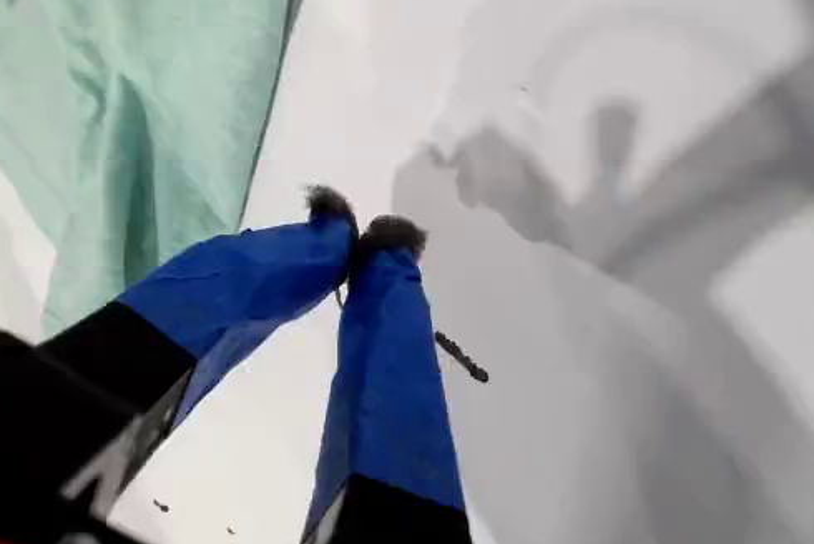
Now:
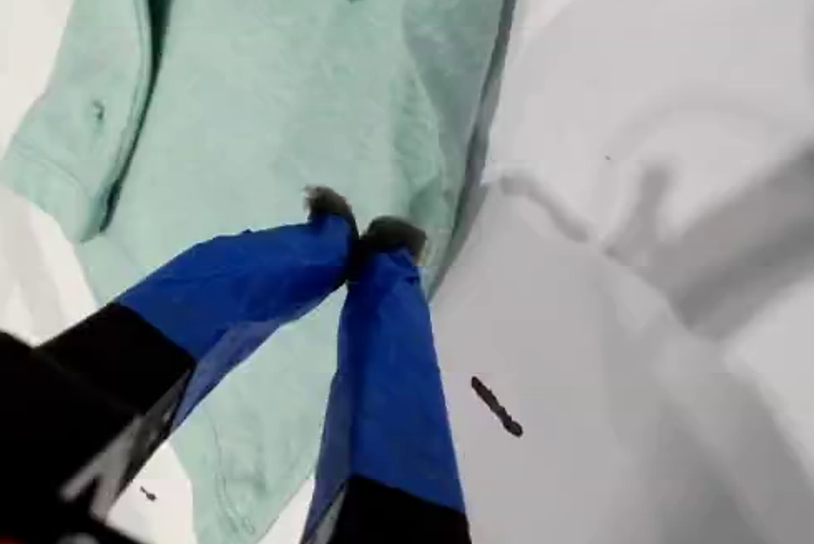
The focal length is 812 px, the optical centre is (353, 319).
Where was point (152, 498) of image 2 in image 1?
[165, 509]
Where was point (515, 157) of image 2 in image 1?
[442, 110]
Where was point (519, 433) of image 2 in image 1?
[485, 379]
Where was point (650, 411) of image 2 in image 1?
[602, 335]
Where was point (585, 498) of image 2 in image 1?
[556, 432]
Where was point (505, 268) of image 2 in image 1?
[450, 221]
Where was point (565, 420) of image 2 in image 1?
[526, 359]
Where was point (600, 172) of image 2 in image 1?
[521, 109]
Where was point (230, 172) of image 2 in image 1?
[188, 176]
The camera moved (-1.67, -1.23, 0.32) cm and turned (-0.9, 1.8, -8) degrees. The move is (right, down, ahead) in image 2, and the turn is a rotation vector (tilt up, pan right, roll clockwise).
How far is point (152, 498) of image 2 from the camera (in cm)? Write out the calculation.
In image 1: (165, 509)
Lens distortion: small
Without the rotation = (165, 509) rotated by (0.9, -1.8, 8) degrees = (115, 467)
Disparity in x = 115 - 152 = -37 px
Pixels from centre = 115 - 353 = -238 px
Depth = (focal length × move right - pixels from centre × move ahead) / disparity = (812 × (-1.67) - (-238) × 0.32) / (-37) = (-1356.04 - (-76.16)) / (-37) = -1279.88 / (-37) = 34.6 cm
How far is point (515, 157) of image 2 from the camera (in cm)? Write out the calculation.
In image 1: (442, 110)
Lens distortion: small
Without the rotation = (442, 110) rotated by (0.9, -1.8, 8) degrees = (446, 110)
Disparity in x = 446 - 515 = -69 px
Pixels from centre = 446 - 353 = 93 px
Depth = (focal length × move right - pixels from centre × move ahead) / disparity = (812 × (-1.67) - 93 × 0.32) / (-69) = (-1356.04 - 29.76) / (-69) = -1385.8 / (-69) = 20.1 cm
